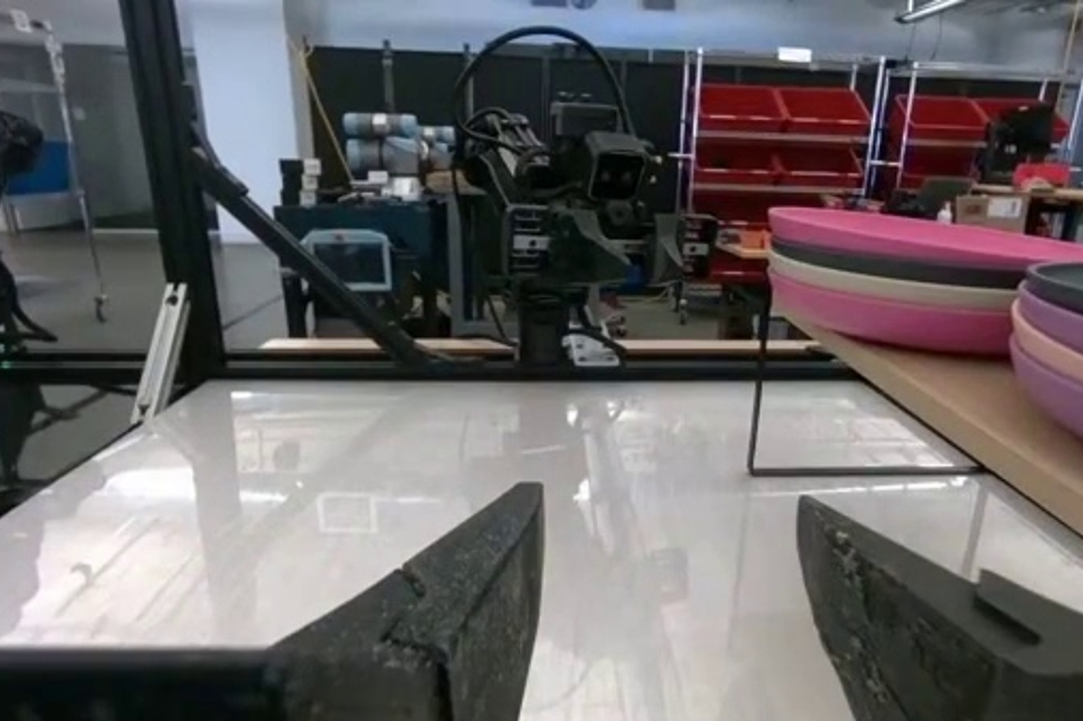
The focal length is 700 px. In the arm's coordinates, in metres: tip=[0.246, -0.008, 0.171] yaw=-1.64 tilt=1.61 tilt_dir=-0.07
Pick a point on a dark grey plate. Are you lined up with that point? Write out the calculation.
Dark grey plate: at (840, 259)
Going straight down, the gripper lands: below the image
Offset right in the image ≈ 0.106 m
Offset up in the image ≈ 0.237 m
Image right, in the arm's axes = (cos(yaw), sin(yaw)) = (cos(-1.64), sin(-1.64)) = (-0.069, -0.998)
Image up, in the arm's axes = (-sin(yaw), cos(yaw)) = (0.998, -0.069)
Move = offset right × image right + offset up × image up = 0.106 × (-0.069, -0.998) + 0.237 × (0.998, -0.069) = (0.229, -0.122) m
Target = tip + move = (0.246, -0.008) + (0.229, -0.122) = (0.475, -0.130) m
Length of the move = √(0.229² + (-0.122)²) = 0.259 m
Lined up (within 0.02 m)? 0.259 ≥ 0.02, so no
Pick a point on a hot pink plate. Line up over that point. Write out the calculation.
Hot pink plate: at (949, 330)
Going straight down, the gripper lands: below the image
Offset right in the image ≈ 0.151 m
Offset up in the image ≈ 0.210 m
Image right, in the arm's axes = (cos(yaw), sin(yaw)) = (cos(-1.64), sin(-1.64)) = (-0.069, -0.998)
Image up, in the arm's axes = (-sin(yaw), cos(yaw)) = (0.998, -0.069)
Move = offset right × image right + offset up × image up = 0.151 × (-0.069, -0.998) + 0.210 × (0.998, -0.069) = (0.199, -0.165) m
Target = tip + move = (0.246, -0.008) + (0.199, -0.165) = (0.445, -0.173) m
Length of the move = √(0.199² + (-0.165)²) = 0.259 m
Lined up already (within 0.02 m)? 0.259 ≥ 0.02, so no
